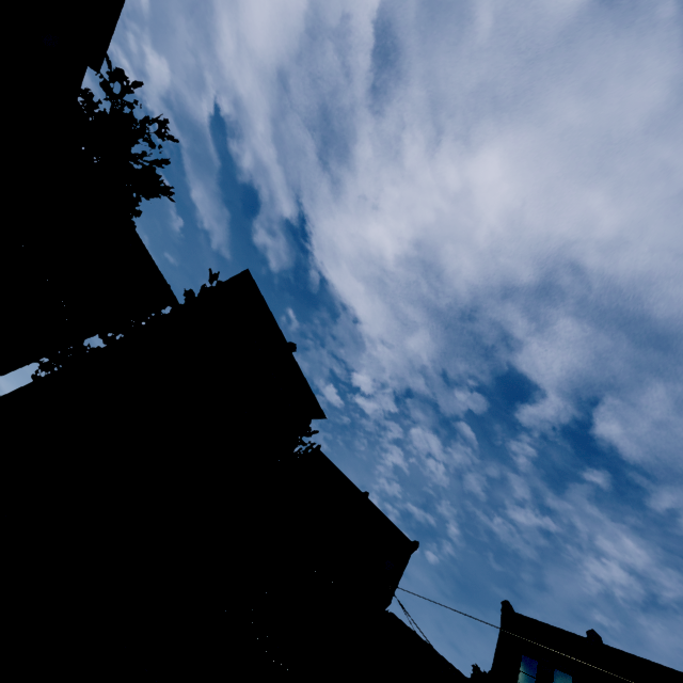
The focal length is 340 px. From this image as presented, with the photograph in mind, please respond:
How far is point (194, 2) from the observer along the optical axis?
255 ft

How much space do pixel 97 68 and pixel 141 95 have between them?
75.8 m

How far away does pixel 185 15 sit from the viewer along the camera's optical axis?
7781 cm

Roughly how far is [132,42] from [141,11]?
21.0ft

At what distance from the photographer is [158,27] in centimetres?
7631

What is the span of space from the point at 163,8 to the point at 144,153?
96562 millimetres

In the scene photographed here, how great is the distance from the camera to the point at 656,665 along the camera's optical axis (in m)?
18.6

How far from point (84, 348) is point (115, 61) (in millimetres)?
96162

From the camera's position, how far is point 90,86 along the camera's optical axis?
72688 millimetres

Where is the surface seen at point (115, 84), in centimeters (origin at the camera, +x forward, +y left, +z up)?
(7494, 4953, 5632)

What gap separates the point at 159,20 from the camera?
76.0 metres

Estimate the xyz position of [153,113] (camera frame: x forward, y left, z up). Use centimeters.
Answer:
(7969, 4395, 5317)

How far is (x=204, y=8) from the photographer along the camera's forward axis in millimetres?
78875

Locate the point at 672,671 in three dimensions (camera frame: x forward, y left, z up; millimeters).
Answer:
(18172, -17632, -17576)

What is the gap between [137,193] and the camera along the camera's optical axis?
13.3 m

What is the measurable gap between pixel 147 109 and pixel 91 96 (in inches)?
3487

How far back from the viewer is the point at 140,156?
1273 centimetres
